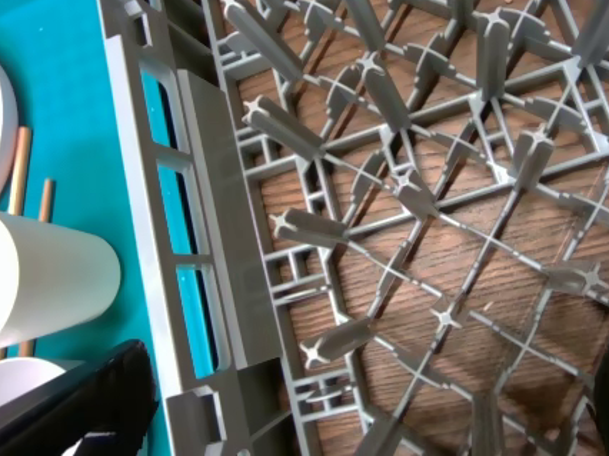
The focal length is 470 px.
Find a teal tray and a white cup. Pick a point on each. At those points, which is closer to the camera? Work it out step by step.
Teal tray: at (30, 17), depth ≈ 36.3 cm
White cup: at (22, 275), depth ≈ 22.3 cm
Compare the depths: 22.3 < 36.3
Answer: white cup
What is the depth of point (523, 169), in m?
0.200
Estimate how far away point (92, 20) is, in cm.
34.9
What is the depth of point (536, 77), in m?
0.248
